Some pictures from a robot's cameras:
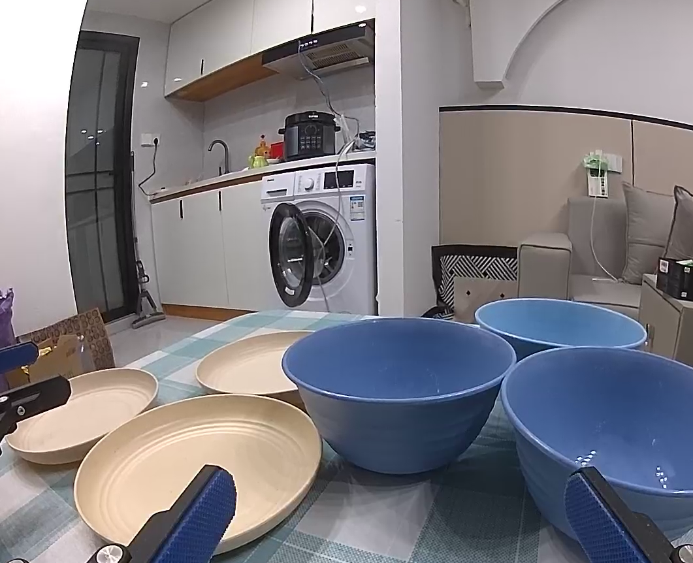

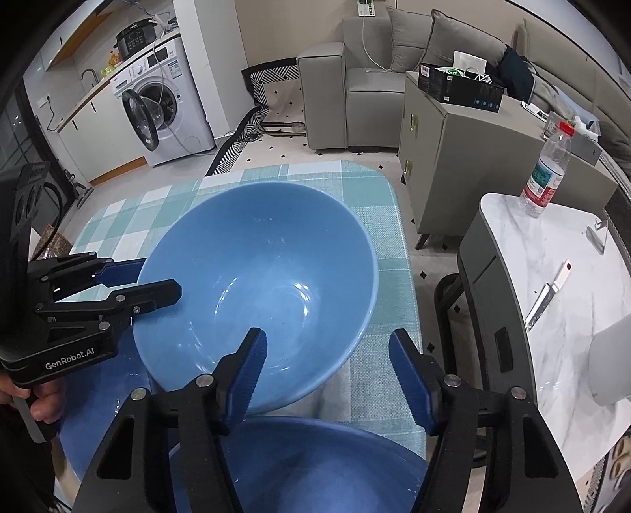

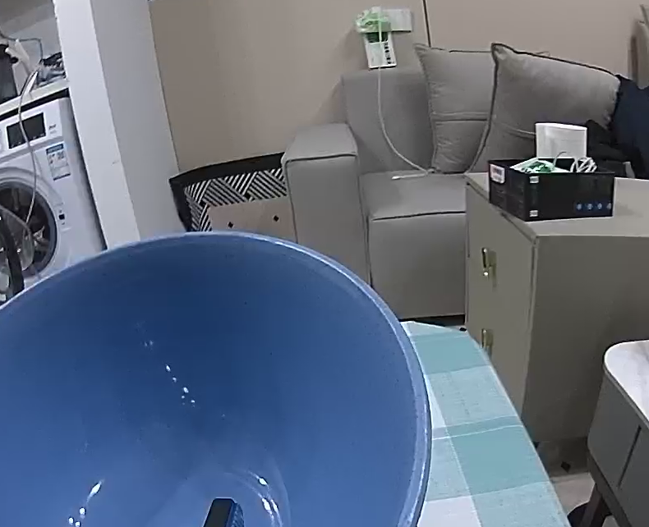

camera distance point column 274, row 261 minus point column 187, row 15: -5 feet
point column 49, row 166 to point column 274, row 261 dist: 5 feet
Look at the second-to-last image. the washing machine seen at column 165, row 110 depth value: 3 feet
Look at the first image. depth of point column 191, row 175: 10 feet
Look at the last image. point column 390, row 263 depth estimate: 4 feet
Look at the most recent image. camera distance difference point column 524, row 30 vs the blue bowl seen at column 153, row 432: 5 feet
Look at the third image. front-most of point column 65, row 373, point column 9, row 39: point column 65, row 373
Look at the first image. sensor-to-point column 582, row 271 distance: 6 feet
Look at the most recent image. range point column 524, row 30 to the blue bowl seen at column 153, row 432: 7 feet
